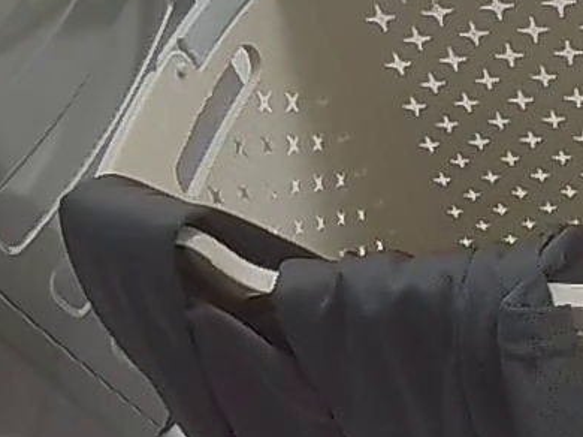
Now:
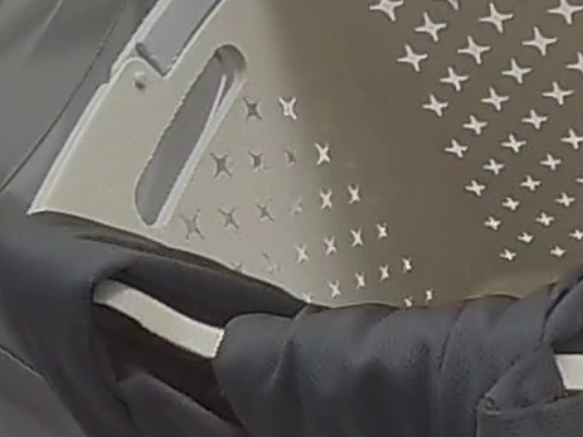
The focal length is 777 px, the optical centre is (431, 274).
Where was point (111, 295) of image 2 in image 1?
[189, 238]
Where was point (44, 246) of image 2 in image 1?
[121, 200]
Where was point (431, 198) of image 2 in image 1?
[405, 185]
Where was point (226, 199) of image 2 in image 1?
[242, 177]
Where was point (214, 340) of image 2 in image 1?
[270, 278]
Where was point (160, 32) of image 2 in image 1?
[196, 31]
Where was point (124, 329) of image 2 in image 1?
[196, 269]
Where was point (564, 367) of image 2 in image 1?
[552, 289]
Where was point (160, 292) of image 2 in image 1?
[225, 238]
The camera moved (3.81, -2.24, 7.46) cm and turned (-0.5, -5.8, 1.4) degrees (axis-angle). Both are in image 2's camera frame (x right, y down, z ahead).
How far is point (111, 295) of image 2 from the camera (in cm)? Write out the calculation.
In image 1: (189, 238)
Lens distortion: too large to triangulate
Depth ≈ 24.3 cm
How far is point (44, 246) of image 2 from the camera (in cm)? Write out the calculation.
In image 1: (121, 200)
Lens distortion: too large to triangulate
Depth ≈ 26.2 cm
